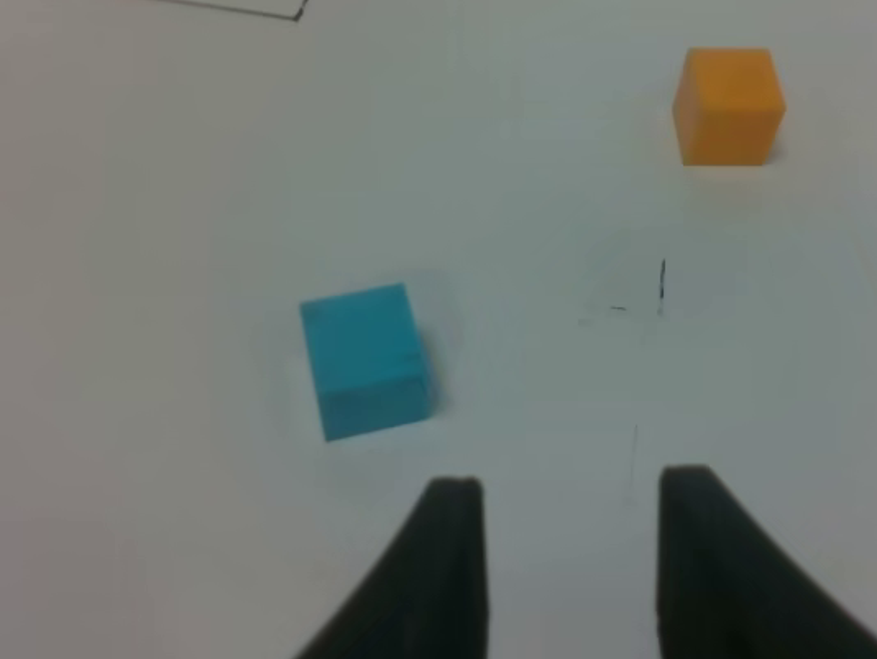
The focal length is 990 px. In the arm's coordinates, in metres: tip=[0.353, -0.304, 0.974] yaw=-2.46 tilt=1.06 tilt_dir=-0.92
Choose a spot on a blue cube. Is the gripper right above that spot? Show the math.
Blue cube: at (365, 359)
Going straight down, the gripper lands: below the image
Gap right in the image ~ -0.052 m
Gap up in the image ~ 0.149 m
Image right, in the arm's axes = (cos(yaw), sin(yaw)) = (cos(-2.46), sin(-2.46)) = (-0.777, -0.630)
Image up, in the arm's axes = (-sin(yaw), cos(yaw)) = (0.630, -0.777)
Move = gap right * image right + gap up * image up = -0.052 * (-0.777, -0.630) + 0.149 * (0.630, -0.777) = (0.134, -0.083) m
Target = tip + move = (0.353, -0.304) + (0.134, -0.083) = (0.487, -0.387) m
Distance to move = sqrt(0.134**2 + (-0.083)**2) = 0.158 m
Lined up (within 0.02 m)? 0.158 >= 0.02, so no
